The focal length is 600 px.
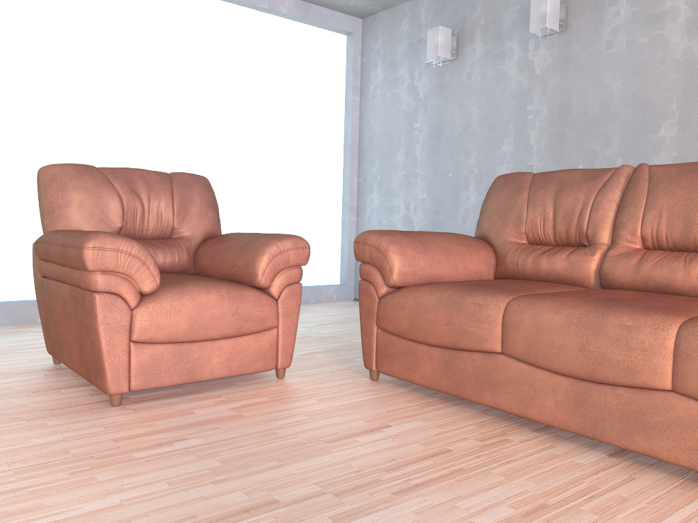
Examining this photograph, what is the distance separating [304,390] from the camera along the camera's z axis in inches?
96.2

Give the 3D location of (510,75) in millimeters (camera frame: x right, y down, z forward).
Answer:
(1094, -1255, 4084)

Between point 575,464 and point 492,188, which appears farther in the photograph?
point 492,188

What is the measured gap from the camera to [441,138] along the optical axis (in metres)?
4.58

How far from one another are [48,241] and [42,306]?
1.43ft

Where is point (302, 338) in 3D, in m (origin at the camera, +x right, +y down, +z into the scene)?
(-0.27, 0.45, 3.56)

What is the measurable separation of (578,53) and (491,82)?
25.6 inches

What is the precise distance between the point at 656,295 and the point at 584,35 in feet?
7.24

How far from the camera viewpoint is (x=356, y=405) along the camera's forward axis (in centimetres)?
226

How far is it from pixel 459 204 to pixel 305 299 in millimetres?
1534

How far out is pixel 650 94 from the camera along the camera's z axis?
337cm

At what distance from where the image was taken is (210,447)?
1798mm

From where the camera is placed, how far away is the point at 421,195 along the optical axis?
475 centimetres

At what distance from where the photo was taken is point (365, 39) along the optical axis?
525 cm

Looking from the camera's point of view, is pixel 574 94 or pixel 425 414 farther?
pixel 574 94

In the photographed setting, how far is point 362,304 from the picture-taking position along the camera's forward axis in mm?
2628

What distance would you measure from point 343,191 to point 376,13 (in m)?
1.53

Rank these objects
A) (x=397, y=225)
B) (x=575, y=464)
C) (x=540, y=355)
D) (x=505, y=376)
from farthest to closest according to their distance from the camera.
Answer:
(x=397, y=225) > (x=505, y=376) > (x=540, y=355) > (x=575, y=464)

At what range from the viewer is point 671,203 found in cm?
230

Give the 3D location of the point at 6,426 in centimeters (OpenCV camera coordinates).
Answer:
(-109, 53, 193)

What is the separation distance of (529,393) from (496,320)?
10.4 inches

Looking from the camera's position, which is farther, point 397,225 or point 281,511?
point 397,225

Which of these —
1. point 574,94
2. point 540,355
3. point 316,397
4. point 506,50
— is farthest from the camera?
point 506,50
